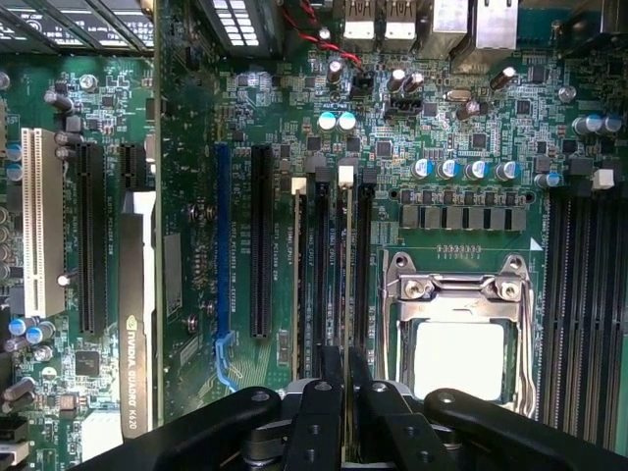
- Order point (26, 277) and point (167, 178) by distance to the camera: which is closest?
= point (167, 178)
